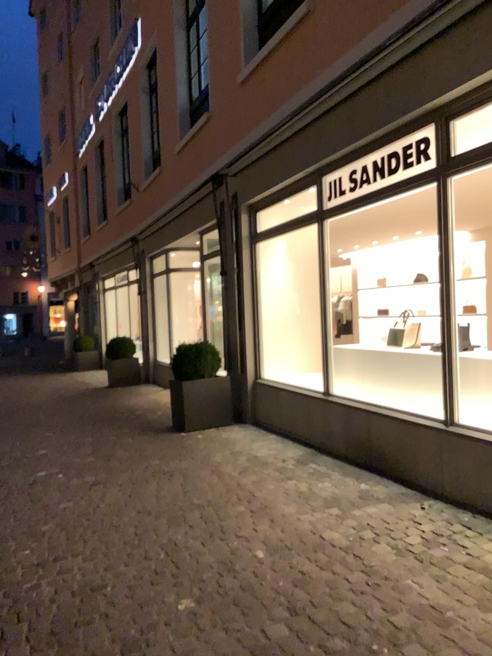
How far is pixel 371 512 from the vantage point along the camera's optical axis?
11.1ft

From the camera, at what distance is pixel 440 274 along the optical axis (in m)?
3.60

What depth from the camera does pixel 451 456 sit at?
3545 mm

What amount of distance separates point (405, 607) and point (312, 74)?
13.6 ft

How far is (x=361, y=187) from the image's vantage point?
452 cm

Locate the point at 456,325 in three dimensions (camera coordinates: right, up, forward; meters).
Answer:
(1.40, -0.03, 3.62)

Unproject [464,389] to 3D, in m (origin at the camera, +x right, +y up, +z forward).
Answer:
(1.46, -0.46, 3.62)

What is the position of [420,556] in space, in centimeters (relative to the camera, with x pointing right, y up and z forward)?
(89, -119, 276)

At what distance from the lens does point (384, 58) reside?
12.1 feet

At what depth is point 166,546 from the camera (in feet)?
10.2

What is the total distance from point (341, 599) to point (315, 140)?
3.74m

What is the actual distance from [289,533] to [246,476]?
119cm

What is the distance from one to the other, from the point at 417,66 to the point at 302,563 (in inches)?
122

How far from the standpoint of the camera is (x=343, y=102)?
14.4 ft

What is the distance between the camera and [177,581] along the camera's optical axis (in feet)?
8.79

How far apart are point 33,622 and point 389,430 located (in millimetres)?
2737

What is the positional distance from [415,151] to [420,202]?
547 mm

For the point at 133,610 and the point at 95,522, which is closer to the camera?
the point at 133,610

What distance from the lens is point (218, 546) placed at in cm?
305
